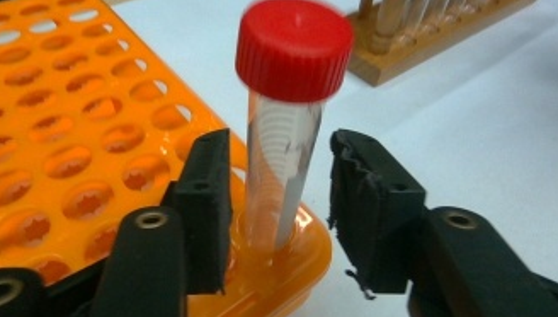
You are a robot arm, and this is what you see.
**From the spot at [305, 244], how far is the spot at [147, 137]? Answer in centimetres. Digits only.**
7.7

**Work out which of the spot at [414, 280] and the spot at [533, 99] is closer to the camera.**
spot at [414, 280]

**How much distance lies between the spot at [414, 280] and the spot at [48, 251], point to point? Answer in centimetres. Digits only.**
10.6

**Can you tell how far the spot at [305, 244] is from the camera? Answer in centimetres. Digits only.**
12.2

